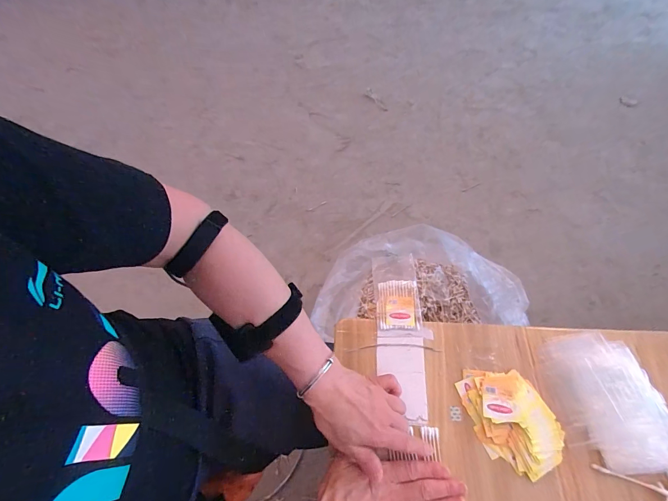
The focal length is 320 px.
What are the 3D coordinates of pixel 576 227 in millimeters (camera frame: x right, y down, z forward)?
(880, -85, 1147)

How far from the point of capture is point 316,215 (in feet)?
4.235

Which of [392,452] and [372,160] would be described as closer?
[392,452]

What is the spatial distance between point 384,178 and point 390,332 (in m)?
1.043

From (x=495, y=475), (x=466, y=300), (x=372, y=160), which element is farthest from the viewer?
(x=372, y=160)

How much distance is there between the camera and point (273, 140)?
5.573 feet

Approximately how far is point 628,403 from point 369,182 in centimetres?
113.6

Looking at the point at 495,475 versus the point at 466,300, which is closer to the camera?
the point at 495,475

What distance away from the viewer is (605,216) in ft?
3.794

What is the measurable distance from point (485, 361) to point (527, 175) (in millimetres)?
1136

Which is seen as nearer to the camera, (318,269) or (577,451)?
(577,451)

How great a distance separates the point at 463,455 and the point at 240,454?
27.6cm

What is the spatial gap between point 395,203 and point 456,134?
52.3cm

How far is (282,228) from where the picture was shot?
129.0 centimetres

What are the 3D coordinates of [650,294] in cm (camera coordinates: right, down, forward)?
(100.0, 13.8, 98.9)

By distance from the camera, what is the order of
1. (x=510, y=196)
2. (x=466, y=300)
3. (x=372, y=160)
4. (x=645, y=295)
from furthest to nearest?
1. (x=372, y=160)
2. (x=510, y=196)
3. (x=645, y=295)
4. (x=466, y=300)

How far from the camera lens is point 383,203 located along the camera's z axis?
1.279m

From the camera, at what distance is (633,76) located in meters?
1.570

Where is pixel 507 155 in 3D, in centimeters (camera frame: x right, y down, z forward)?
(74.3, -40.9, 136.2)

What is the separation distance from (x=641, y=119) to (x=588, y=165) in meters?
0.452

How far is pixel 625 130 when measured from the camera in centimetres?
137.7

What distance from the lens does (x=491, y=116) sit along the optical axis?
4.998 ft

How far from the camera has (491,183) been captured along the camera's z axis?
127.9 centimetres
